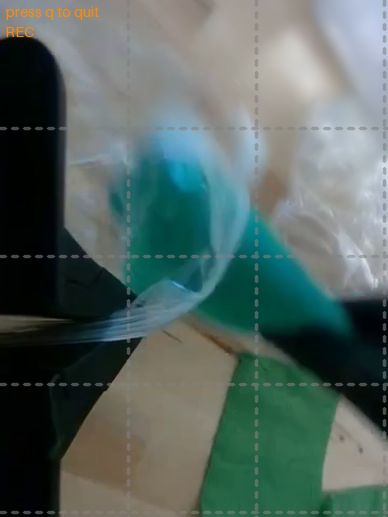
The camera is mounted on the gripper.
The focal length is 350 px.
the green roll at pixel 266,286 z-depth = 12.6 centimetres
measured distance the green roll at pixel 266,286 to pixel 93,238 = 8.9 centimetres
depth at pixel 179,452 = 18.5 centimetres
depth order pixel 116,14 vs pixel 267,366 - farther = pixel 267,366
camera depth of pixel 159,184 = 10.4 centimetres
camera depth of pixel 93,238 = 17.0 centimetres
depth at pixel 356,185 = 26.9 centimetres
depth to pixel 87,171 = 17.1 centimetres
